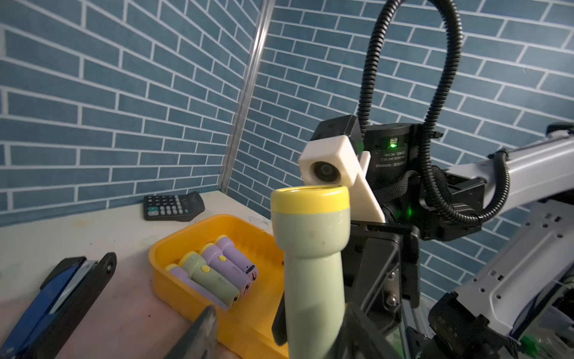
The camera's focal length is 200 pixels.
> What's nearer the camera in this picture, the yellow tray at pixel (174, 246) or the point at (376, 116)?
The yellow tray at pixel (174, 246)
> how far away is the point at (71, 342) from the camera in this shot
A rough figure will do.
About 10 inches
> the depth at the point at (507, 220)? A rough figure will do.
About 21 inches
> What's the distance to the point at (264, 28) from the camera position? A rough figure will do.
About 28 inches
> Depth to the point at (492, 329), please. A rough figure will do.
About 12 inches
